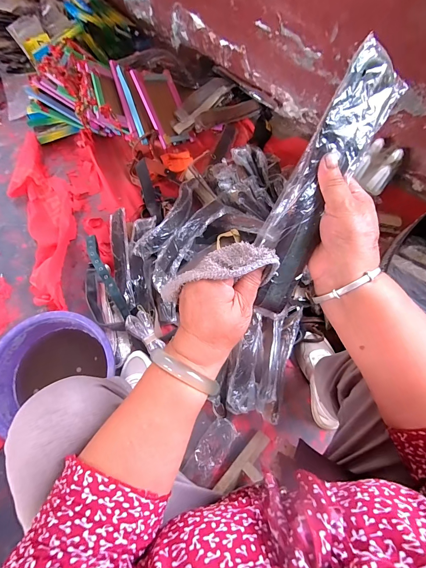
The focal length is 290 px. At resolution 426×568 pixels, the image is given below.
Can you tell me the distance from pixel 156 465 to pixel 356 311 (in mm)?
221

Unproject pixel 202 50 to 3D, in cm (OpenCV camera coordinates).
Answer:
(-3.8, -83.6, 104.7)

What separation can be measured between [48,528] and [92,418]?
0.096 m

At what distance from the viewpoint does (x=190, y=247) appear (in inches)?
29.30

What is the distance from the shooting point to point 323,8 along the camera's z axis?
28.92 inches

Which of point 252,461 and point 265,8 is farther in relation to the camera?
point 265,8

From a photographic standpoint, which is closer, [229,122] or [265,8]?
[265,8]

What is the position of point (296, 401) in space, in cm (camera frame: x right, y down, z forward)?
(21.6, 30.5, 75.7)

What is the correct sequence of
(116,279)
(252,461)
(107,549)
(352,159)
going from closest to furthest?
(107,549)
(352,159)
(252,461)
(116,279)

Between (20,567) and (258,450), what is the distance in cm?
57.8

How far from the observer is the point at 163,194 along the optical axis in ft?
3.097

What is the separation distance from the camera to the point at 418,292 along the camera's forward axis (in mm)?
828

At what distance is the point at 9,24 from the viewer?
1.019m

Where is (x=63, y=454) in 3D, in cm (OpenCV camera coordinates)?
(-14.7, 16.7, 28.7)

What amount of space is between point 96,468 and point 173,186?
2.792 ft

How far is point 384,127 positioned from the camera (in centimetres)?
86.7

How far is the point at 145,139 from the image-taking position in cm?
90.5

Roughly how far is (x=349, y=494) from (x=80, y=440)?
258mm

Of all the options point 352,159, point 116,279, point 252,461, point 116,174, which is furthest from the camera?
point 116,174

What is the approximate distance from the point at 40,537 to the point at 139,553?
82 millimetres

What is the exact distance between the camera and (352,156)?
0.910 feet

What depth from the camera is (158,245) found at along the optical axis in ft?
2.461

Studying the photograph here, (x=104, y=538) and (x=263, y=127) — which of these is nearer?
(x=104, y=538)
